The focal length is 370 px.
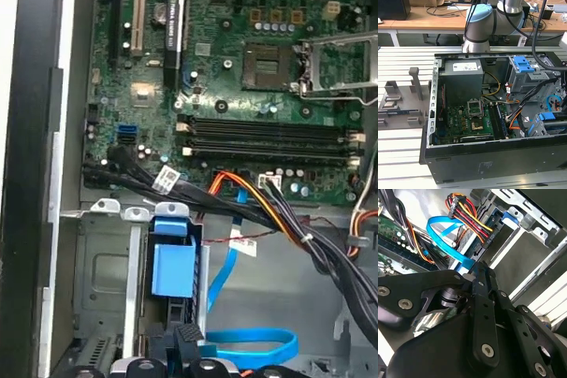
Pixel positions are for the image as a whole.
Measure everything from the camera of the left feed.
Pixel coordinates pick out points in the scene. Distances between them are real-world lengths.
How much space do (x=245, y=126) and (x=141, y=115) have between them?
9.2cm

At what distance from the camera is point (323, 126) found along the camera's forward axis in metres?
0.337

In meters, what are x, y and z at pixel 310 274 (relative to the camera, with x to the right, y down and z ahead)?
(0.114, 0.081, 0.363)

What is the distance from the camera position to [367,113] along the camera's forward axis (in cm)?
35.4

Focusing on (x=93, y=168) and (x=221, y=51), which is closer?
(x=93, y=168)

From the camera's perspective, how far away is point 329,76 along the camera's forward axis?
344 millimetres

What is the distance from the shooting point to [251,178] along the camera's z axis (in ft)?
1.075

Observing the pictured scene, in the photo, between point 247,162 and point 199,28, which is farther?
point 199,28

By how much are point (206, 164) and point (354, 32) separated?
176 mm

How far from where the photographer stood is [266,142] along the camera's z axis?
1.082 feet

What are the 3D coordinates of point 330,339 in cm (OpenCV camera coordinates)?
(13.0, 13.9, 35.3)

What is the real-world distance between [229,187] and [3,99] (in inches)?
8.94

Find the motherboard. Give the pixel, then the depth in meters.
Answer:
(224, 92), 0.342 meters

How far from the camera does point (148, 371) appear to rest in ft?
0.350

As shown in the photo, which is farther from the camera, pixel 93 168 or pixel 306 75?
pixel 306 75

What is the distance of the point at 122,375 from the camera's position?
0.108m

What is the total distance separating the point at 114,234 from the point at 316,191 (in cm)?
18.2

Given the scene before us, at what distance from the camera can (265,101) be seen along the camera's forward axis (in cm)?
34.4
